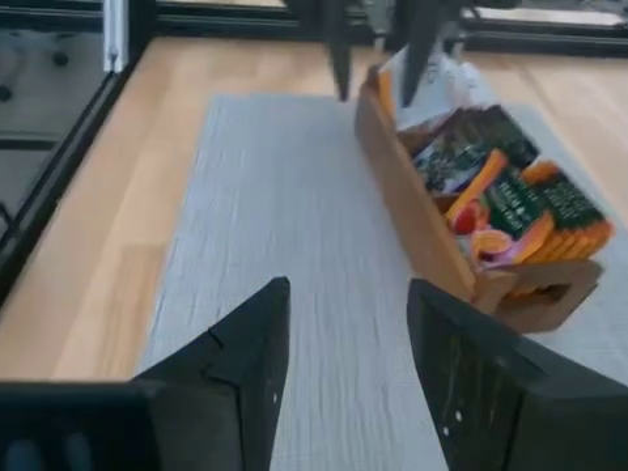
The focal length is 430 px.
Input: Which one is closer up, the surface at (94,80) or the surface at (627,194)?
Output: the surface at (627,194)
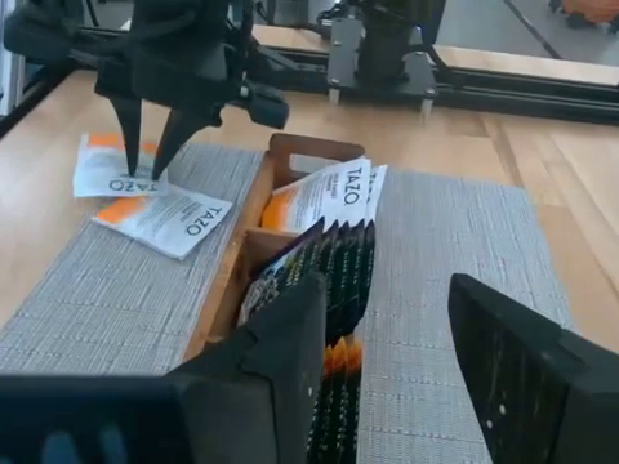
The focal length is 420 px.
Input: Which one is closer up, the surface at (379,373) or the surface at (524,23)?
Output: the surface at (379,373)
